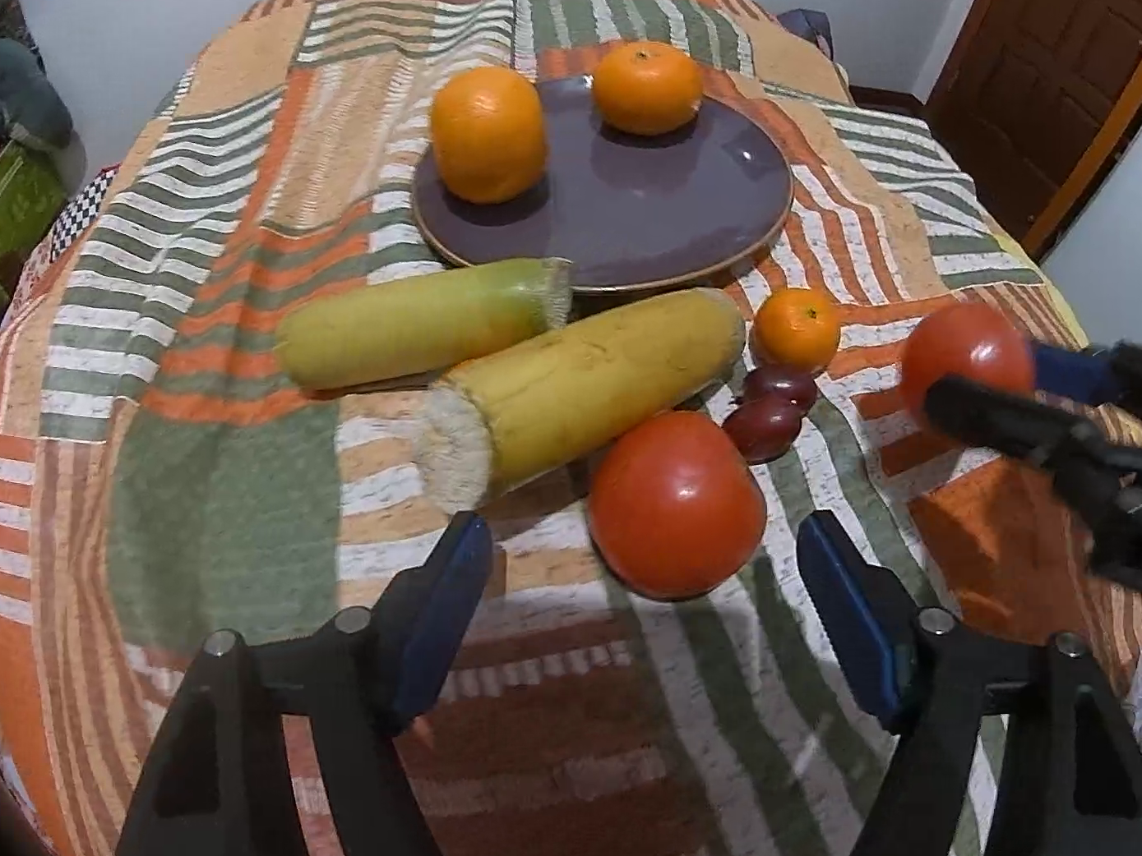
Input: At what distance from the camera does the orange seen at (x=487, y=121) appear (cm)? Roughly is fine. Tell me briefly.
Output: About 19 centimeters from the camera.
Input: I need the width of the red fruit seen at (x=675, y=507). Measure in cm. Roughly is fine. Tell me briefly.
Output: About 4 centimeters.
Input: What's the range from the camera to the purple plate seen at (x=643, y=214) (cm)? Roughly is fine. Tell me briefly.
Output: About 24 centimeters from the camera.
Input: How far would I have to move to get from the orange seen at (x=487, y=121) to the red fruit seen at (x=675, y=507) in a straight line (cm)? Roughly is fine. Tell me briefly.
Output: Best guess: 17 centimeters.
